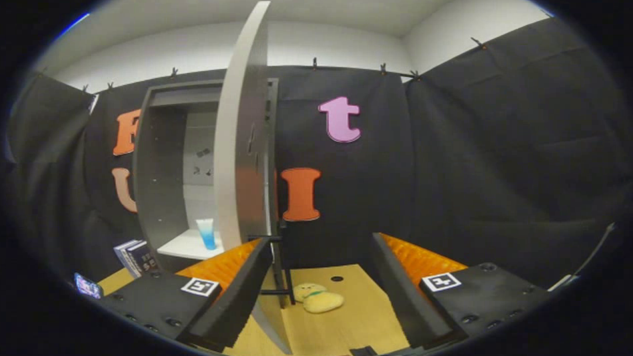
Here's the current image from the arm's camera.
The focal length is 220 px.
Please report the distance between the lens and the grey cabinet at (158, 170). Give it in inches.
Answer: 23.0
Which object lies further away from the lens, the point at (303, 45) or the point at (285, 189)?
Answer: point at (303, 45)
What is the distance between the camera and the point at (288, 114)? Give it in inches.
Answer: 38.2
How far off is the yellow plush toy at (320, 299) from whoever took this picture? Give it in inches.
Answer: 31.5
